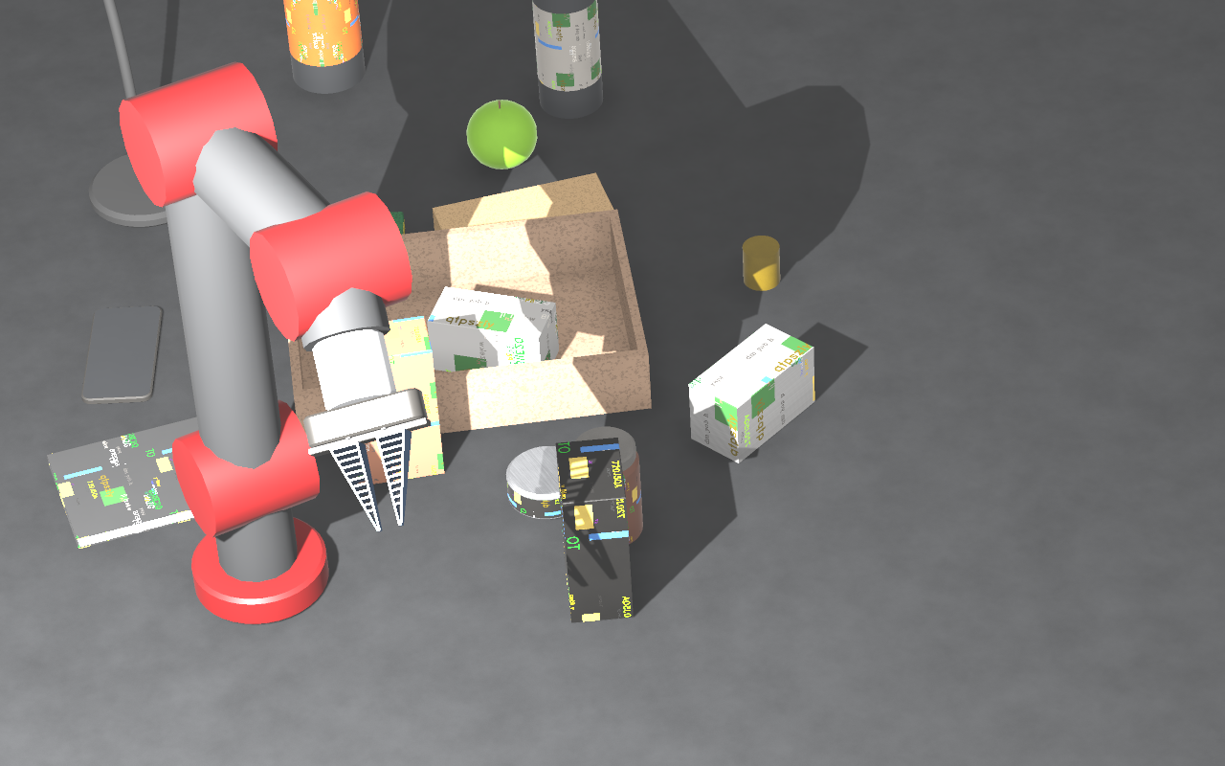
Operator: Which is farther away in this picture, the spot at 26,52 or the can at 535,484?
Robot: the spot at 26,52
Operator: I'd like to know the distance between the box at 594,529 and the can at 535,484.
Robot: 0.21 metres
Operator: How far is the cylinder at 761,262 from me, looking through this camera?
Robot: 4.27 metres
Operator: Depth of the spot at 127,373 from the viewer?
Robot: 4.23 metres
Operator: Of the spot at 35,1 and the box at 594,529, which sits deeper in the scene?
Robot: the spot at 35,1
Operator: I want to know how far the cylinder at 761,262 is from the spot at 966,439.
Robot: 0.34 metres
